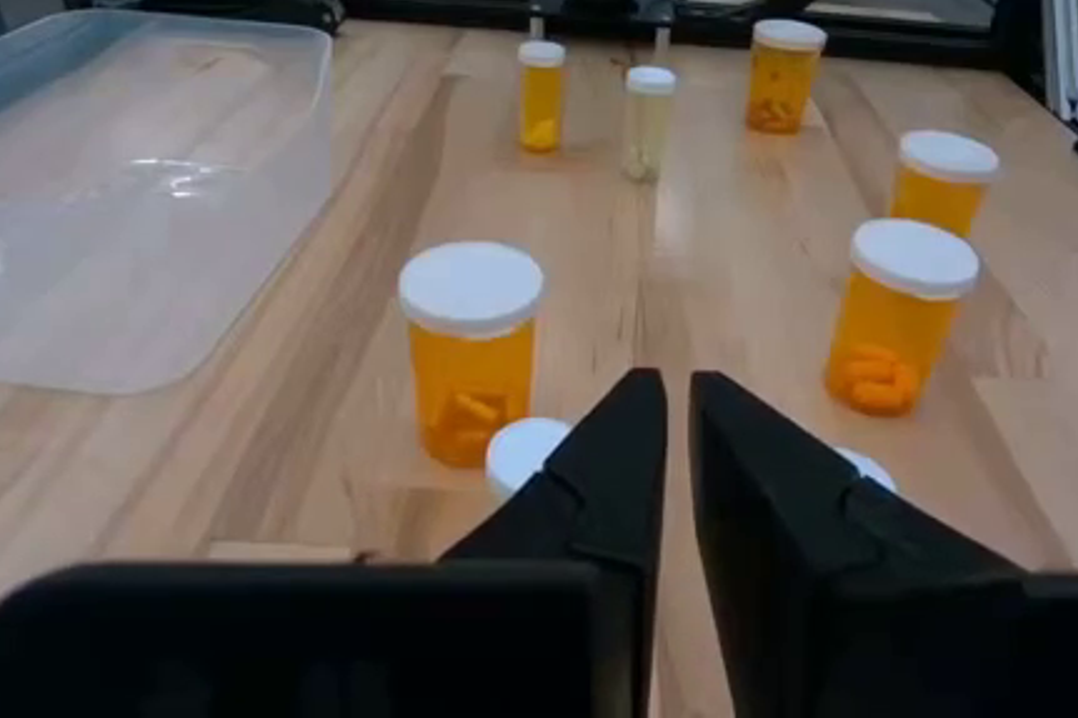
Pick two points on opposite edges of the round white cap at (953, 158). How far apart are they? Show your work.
Real size ≈ 4.2 cm
Opposite edges: (902, 145), (997, 169)
Size in the image = √((997 − 902)² + (169 − 145)²) = 98 px
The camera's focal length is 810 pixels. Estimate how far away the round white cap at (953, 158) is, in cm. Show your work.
Distance from the camera = focal length × real size ÷ size in the image = 810 × 4.2 ÷ 98 = 34.7 cm
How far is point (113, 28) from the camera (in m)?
0.48
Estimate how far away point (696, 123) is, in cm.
58.3
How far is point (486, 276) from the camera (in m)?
0.27
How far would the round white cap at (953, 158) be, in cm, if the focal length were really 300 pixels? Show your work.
Distance from the camera = focal length × real size ÷ size in the image = 300 × 4.2 ÷ 98 = 12.9 cm
